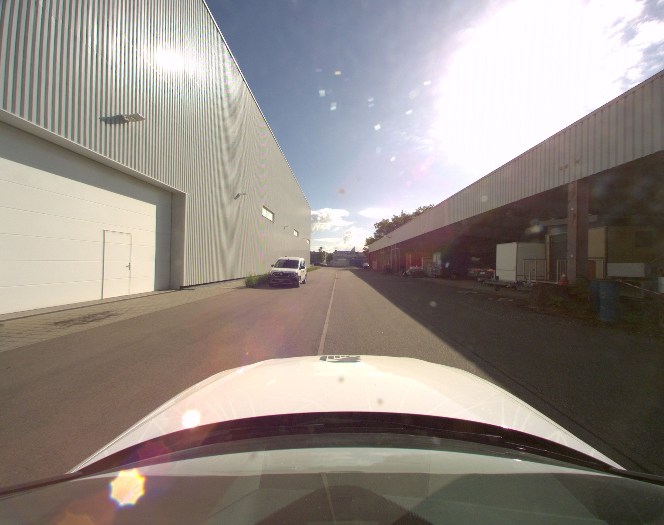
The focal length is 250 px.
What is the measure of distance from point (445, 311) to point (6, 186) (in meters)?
11.5

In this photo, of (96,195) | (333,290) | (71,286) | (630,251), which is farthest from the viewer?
(333,290)

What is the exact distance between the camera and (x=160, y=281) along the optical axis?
35.7 feet

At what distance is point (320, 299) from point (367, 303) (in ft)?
7.20

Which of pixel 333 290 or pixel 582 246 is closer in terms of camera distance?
pixel 582 246

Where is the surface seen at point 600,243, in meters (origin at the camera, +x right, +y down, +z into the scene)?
(9.31, -0.62, 8.78)

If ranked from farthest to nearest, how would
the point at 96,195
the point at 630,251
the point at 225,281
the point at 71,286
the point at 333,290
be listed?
the point at 225,281 → the point at 333,290 → the point at 630,251 → the point at 96,195 → the point at 71,286

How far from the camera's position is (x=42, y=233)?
653cm

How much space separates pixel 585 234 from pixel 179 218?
16684 millimetres

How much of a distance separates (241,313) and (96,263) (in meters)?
5.24

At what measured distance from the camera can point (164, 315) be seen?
21.0 ft

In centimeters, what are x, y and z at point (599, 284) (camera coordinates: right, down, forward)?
(644, 56, 608)

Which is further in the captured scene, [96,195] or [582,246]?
[582,246]

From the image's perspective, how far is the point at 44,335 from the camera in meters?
4.54

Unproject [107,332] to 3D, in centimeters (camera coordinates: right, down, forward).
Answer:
(-450, 138, 489)

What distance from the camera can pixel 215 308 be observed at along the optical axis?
25.4ft

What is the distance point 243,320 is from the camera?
247 inches

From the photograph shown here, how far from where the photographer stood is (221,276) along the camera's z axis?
15064 millimetres

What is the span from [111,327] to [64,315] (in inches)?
80.7

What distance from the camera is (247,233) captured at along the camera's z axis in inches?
760

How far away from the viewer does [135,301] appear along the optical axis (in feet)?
27.1

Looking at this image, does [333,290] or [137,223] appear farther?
[333,290]

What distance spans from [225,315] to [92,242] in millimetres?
5291
